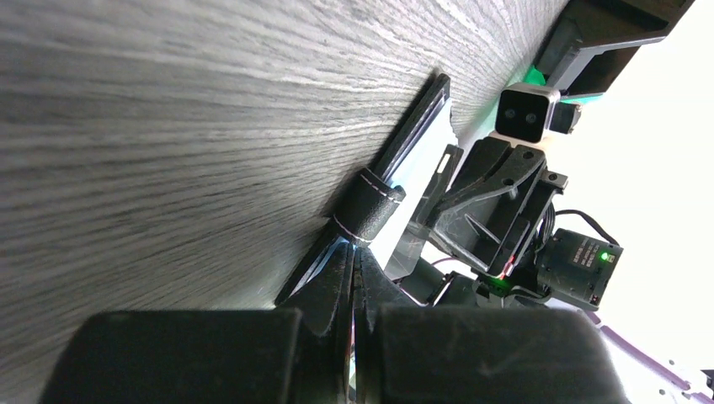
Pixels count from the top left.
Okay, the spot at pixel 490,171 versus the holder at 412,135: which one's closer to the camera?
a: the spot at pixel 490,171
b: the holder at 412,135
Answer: b
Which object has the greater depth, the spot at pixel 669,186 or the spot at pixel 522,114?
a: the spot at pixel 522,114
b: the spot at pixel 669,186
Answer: b
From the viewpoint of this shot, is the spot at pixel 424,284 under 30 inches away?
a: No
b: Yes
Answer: b
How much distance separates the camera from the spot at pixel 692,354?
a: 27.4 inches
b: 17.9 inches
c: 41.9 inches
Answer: a
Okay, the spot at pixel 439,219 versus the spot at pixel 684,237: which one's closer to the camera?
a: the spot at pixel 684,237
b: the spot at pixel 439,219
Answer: b
